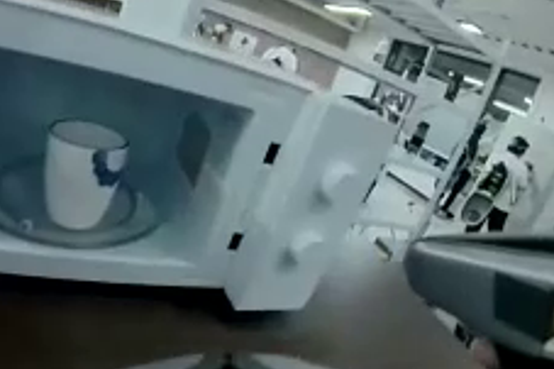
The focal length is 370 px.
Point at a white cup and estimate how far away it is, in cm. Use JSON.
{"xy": [89, 172], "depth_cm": 31.3}
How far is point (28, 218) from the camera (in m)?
0.340
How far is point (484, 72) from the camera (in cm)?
466.8
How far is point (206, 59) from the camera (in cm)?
27.7
